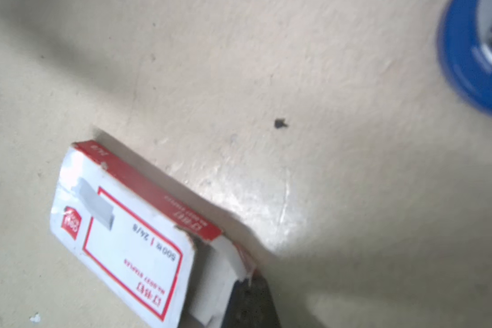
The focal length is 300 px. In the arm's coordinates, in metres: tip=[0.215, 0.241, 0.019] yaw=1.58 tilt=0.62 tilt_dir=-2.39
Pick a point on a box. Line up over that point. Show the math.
Box: at (136, 235)
Spot straight below the gripper: (255, 289)
Offset right in the image: about -0.040 m
Offset up in the image: about 0.015 m
Image right, in the arm's axes = (cos(yaw), sin(yaw)) = (cos(1.58), sin(1.58)) = (-0.009, 1.000)
Image up, in the arm's axes = (-sin(yaw), cos(yaw)) = (-1.000, -0.009)
Move = offset right * image right + offset up * image up = -0.040 * (-0.009, 1.000) + 0.015 * (-1.000, -0.009) = (-0.015, -0.040) m
Target = tip + move = (0.215, 0.241) + (-0.015, -0.040) = (0.200, 0.201) m
Length of the move = sqrt((-0.015)^2 + (-0.040)^2) = 0.043 m
Lined up before moving (within 0.02 m)? 0.043 >= 0.02, so no
